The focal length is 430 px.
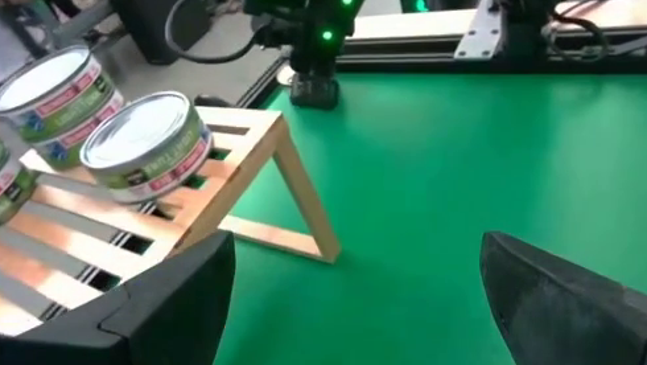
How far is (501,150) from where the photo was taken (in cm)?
45.3

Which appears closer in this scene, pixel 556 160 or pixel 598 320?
pixel 598 320

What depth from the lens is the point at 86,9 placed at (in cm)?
326.3

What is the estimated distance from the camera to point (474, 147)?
468 mm

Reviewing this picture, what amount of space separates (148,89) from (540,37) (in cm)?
303.5

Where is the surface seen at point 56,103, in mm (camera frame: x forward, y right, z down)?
(320, -202, -59)

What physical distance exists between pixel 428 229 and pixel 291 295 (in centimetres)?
14.5

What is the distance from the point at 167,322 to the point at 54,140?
326mm

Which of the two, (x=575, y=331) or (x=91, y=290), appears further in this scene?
(x=91, y=290)

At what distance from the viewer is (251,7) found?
0.420 meters

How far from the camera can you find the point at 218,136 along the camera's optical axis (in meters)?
0.319

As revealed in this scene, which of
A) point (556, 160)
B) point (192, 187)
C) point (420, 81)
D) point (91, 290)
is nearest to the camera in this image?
point (91, 290)

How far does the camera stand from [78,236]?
282mm

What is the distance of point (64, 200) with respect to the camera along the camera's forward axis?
31.9 cm

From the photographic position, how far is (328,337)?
36.2 centimetres

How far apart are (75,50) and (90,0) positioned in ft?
12.151

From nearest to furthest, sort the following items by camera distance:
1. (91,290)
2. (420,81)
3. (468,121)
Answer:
(91,290), (468,121), (420,81)

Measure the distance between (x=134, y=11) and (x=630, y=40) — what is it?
10.723 feet

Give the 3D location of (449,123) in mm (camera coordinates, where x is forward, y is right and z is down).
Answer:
(509, 150, -70)

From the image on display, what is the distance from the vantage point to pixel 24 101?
0.314 meters

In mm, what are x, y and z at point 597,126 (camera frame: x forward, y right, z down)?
(435, 281, -58)

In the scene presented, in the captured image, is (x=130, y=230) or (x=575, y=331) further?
(x=130, y=230)

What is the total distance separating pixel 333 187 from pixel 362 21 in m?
0.408
